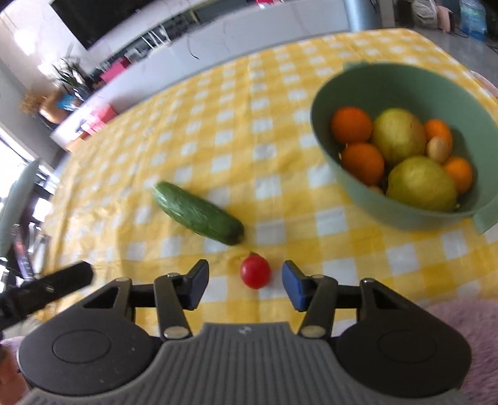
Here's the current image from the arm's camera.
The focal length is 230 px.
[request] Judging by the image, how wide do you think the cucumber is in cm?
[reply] 3cm
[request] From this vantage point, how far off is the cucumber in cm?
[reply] 23cm
